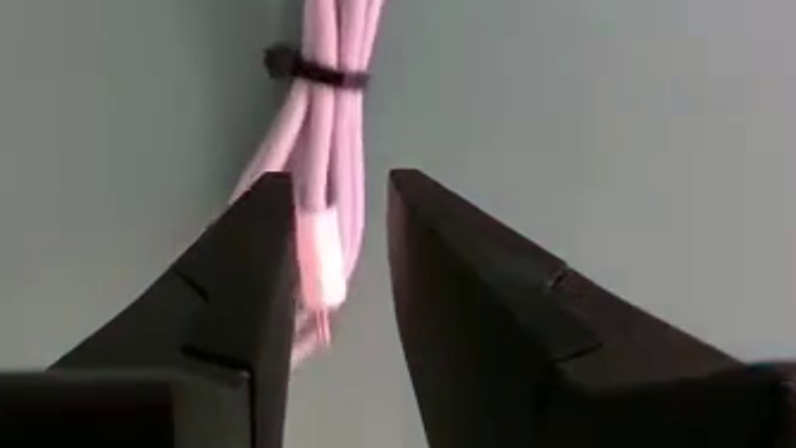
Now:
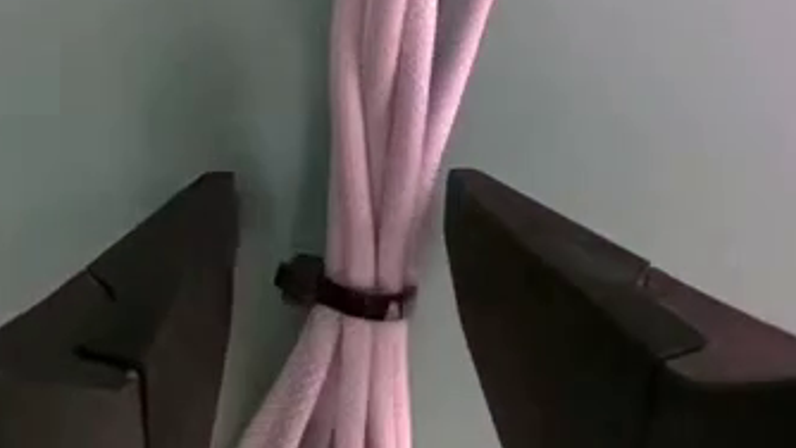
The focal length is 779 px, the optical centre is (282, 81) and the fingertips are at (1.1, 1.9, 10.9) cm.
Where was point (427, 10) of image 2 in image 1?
out of view
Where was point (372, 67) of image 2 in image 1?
out of view
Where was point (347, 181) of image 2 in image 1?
out of view
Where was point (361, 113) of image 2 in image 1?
out of view
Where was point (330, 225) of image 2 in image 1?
[304, 18]
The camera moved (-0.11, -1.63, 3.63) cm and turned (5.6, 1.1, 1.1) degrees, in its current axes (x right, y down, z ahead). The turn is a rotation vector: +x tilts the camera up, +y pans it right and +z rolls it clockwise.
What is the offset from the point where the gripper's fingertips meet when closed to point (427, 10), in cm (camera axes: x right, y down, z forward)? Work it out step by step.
Match in image 1: out of view, so can't triangulate
Depth ≈ 9.5 cm
Right of the camera = (x − centre x) × depth ÷ focal length = (427 − 282) × 9.5 ÷ 779 = 1.8 cm
Down from the camera = (y − centre y) × depth ÷ focal length = (10 − 81) × 9.5 ÷ 779 = -0.9 cm
From the fingertips = (right, down, depth) − fingertips = (1.8, -0.9, 9.5) − (1.1, 1.9, 10.9) = (0.7, -2.8, -1.4) cm
Is that point where the fingertips would close? no
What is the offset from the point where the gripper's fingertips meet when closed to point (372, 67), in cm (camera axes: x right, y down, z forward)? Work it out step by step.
Match in image 1: out of view, so can't triangulate
Depth ≈ 9.5 cm
Right of the camera = (x − centre x) × depth ÷ focal length = (372 − 282) × 9.5 ÷ 779 = 1.1 cm
Down from the camera = (y − centre y) × depth ÷ focal length = (67 − 81) × 9.5 ÷ 779 = -0.2 cm
From the fingertips = (right, down, depth) − fingertips = (1.1, -0.2, 9.5) − (1.1, 1.9, 10.9) = (0.0, -2.1, -1.4) cm
Is that point where the fingertips would close? no
